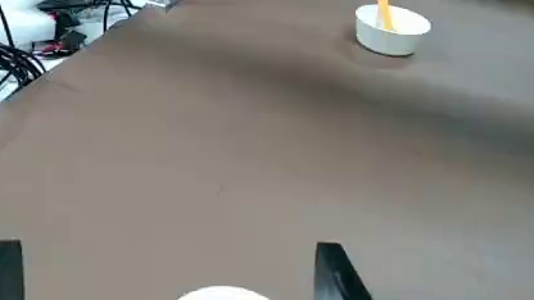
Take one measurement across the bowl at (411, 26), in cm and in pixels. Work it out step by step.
Real span ≈ 10.5 cm
Edge pixels: (355, 27), (424, 34)
Span in pixels = √((424 − 355)² + (34 − 27)²) = 69 px
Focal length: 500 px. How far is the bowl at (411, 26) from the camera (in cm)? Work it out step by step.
Depth = focal length × real span ÷ span in pixels = 500 × 10.5 ÷ 69 = 76.1 cm
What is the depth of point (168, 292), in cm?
39.8
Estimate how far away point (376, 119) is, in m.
0.636
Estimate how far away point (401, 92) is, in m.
0.699
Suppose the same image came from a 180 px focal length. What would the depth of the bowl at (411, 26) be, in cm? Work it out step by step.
Depth = focal length × real span ÷ span in pixels = 180 × 10.5 ÷ 69 = 27.4 cm
